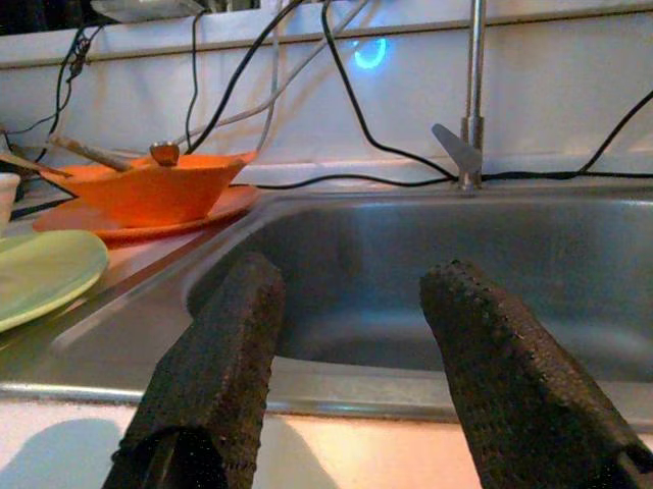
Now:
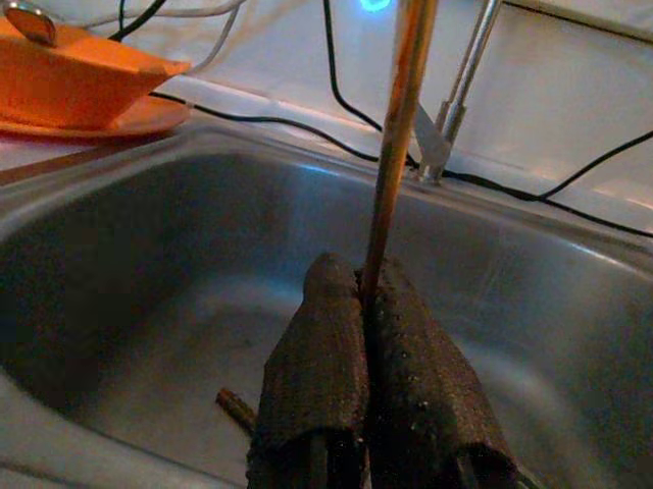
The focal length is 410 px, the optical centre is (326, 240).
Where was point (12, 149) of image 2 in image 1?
[154, 246]
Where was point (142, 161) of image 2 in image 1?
[241, 232]
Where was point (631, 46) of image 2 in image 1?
[612, 22]
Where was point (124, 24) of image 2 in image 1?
[192, 141]
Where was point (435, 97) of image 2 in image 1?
[453, 116]
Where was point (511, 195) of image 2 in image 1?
[551, 178]
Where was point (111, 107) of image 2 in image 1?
[210, 199]
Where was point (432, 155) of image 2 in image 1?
[466, 163]
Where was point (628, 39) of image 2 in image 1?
[607, 17]
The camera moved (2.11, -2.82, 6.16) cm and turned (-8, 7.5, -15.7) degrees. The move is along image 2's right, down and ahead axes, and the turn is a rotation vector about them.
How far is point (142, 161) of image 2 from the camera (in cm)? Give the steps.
In image 1: (241, 232)
Lens distortion: small
Corrected for the turn = (241, 232) rotated by (8, -7.5, 15.7) degrees = (196, 142)
Parallax in x = 196 − 142 = 54 px
Pixels from centre = 196 − 326 = -130 px
Depth = (focal length × move right − pixels from centre × move ahead) ÷ parallax = (410 × 2.11 − (-130) × 6.16) ÷ 54 = (865.1 − (-800.8)) ÷ 54 = 1665.9 ÷ 54 = 30.9 cm
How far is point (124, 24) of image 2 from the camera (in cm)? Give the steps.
In image 1: (192, 141)
Lens distortion: small
Corrected for the turn = (192, 141) rotated by (8, -7.5, 15.7) degrees = (165, 27)
Parallax in x = 165 − 124 = 41 px
Pixels from centre = 165 − 326 = -161 px
Depth = (focal length × move right − pixels from centre × move ahead) ÷ parallax = (410 × 2.11 − (-161) × 6.16) ÷ 41 = (865.1 − (-991.76)) ÷ 41 = 1856.86 ÷ 41 = 45.3 cm
